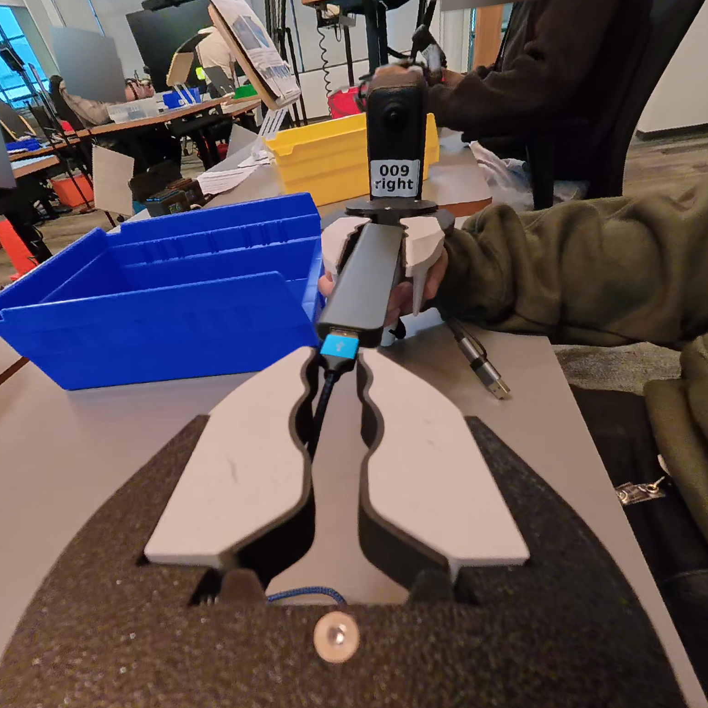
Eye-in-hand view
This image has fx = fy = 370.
<question>What's the depth to the yellow bin at pixel (318, 158)? Answer in a sentence.</question>
<answer>Measured from the camera, the yellow bin at pixel (318, 158) is 647 mm away.</answer>
<question>Tell me how far into the scene the blue USB plug at pixel (340, 346) sits, measured from the camera. Answer in a sentence.</question>
<answer>In this image, the depth of the blue USB plug at pixel (340, 346) is roughly 143 mm.</answer>
<question>So how far away from us is the silver USB plug at pixel (483, 368) in this picture? Answer in a sentence.</question>
<answer>Along the camera's viewing axis, the silver USB plug at pixel (483, 368) is 298 mm out.</answer>
<question>What's the camera's distance to the grey table at pixel (42, 444)? Answer in a sentence.</question>
<answer>From the look of it, the grey table at pixel (42, 444) is 315 mm from the camera.</answer>
<question>Compare the depth of the spot at pixel (8, 632) and the blue bin at pixel (147, 306); which is closer to the camera? Answer in a sentence.</question>
<answer>Comparing how far the spot at pixel (8, 632) and the blue bin at pixel (147, 306) are from the camera, the nearer is the spot at pixel (8, 632).</answer>
<question>Find the depth of the dark grey USB hub at pixel (364, 277). Answer in a sentence.</question>
<answer>The estimated depth of the dark grey USB hub at pixel (364, 277) from the camera is 182 mm.</answer>
<question>depth of the spot at pixel (692, 30)
Answer in a sentence.</question>
<answer>The depth at the spot at pixel (692, 30) is 2916 mm.</answer>
